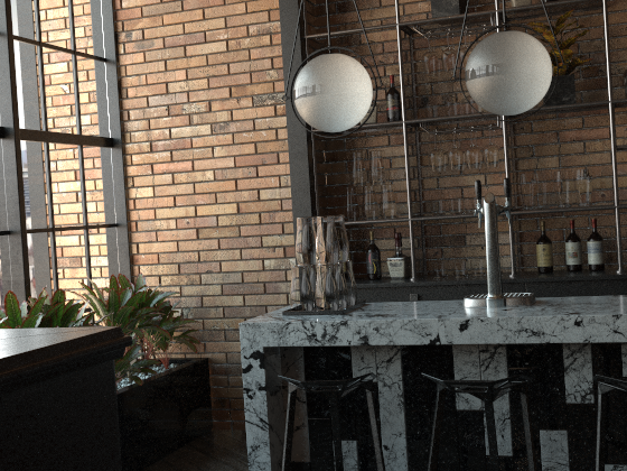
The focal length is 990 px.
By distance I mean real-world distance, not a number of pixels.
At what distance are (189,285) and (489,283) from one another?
2.63 metres

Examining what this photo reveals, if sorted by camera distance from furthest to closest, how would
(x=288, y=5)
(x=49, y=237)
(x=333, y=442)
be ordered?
(x=288, y=5)
(x=49, y=237)
(x=333, y=442)

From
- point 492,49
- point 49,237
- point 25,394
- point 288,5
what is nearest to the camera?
point 25,394

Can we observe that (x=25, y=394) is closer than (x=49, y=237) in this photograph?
Yes

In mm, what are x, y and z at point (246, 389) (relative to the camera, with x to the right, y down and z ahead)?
(-278, 640, 4121)

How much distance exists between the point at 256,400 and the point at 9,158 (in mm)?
2078

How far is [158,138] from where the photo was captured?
20.7ft

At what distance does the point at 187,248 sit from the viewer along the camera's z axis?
6280mm

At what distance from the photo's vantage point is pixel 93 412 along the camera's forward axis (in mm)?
1741

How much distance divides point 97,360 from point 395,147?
4695 mm

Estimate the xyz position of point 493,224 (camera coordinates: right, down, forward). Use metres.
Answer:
(0.73, -0.04, 4.15)

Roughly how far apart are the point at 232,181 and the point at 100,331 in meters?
4.44

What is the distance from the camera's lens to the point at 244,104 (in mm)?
6135

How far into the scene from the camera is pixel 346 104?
164 inches

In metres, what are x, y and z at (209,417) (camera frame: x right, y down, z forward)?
(-0.65, 1.15, 6.23)

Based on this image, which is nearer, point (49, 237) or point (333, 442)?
point (333, 442)

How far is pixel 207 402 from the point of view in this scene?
621 centimetres

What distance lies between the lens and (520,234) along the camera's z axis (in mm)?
6092

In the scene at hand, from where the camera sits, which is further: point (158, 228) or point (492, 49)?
point (158, 228)

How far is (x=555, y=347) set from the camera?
3962mm

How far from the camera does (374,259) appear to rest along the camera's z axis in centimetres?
608

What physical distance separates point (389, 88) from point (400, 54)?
0.44 meters

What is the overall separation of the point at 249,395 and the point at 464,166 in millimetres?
2464
